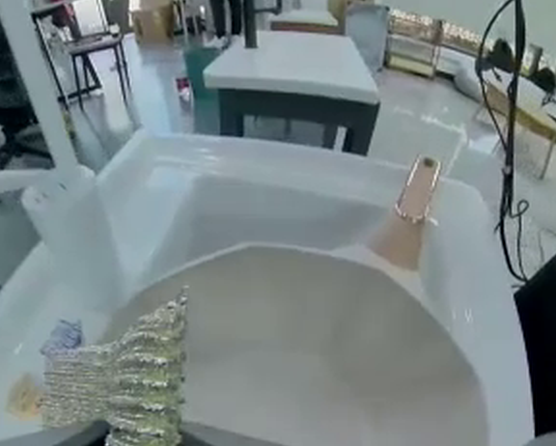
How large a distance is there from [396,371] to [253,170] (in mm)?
262

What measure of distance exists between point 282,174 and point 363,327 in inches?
7.69

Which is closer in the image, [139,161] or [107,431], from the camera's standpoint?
[107,431]

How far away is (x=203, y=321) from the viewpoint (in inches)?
10.10

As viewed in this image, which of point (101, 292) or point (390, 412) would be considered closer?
point (101, 292)

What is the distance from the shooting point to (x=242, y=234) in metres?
0.34

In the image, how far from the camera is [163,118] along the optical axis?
168.2cm

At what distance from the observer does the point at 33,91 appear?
0.12 m

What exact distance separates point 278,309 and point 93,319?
0.563 ft

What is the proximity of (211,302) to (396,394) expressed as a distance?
7.36 inches

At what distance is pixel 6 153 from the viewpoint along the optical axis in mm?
1016

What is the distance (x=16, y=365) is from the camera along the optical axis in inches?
5.68

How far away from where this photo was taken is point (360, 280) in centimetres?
27.2

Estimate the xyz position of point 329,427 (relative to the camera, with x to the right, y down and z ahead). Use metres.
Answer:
(0.060, 0.174, 0.237)

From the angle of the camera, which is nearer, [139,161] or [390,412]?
[390,412]

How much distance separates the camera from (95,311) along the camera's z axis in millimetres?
205

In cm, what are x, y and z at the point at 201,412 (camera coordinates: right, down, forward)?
(-5.5, 16.8, 22.2)

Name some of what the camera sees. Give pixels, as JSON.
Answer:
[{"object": "scrubber", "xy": [139, 404]}]
